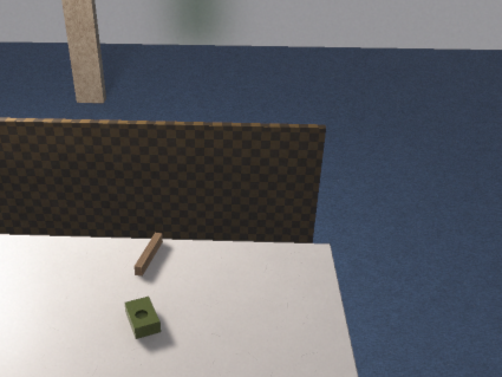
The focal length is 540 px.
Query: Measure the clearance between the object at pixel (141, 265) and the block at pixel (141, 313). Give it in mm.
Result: 83 mm
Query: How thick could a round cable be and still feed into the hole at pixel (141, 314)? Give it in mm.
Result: 21 mm
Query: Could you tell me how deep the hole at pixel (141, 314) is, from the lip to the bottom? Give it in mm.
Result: 6 mm
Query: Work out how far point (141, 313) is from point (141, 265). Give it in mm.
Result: 124 mm
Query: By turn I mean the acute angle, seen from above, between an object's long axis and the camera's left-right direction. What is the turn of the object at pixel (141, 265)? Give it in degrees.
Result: 78°
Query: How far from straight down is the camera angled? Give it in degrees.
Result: 60°
